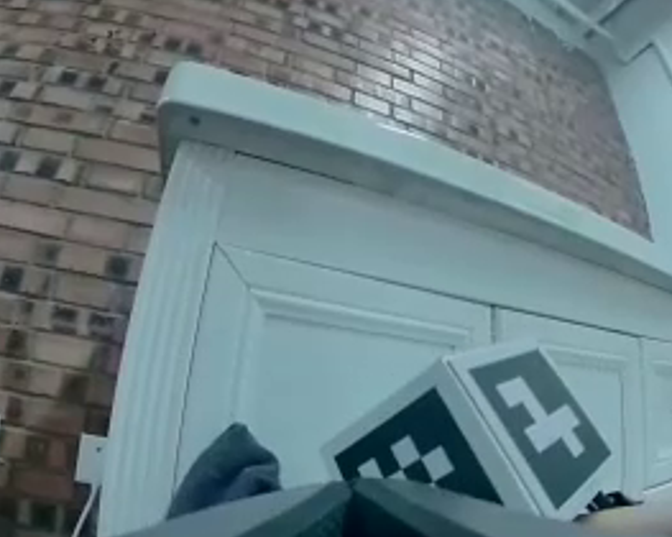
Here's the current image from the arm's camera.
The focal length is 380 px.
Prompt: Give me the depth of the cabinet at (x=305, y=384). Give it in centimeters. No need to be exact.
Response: Approximately 31 cm.

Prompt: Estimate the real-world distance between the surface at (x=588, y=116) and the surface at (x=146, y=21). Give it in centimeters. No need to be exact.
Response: Approximately 195 cm.

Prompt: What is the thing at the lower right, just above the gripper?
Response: It is a box-shaped object with black-and-white square marker patterns on its faces.

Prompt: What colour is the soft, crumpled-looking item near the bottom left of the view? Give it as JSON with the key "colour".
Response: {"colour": "dark blue-grey"}

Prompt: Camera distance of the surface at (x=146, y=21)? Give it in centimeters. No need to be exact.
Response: Approximately 93 cm.

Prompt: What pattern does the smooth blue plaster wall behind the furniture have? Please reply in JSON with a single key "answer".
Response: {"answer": "The wall is not smooth blue plaster; it is made of brownish bricks, some with dark patches."}

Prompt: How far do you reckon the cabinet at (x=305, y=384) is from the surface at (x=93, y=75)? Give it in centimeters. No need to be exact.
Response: Approximately 98 cm.

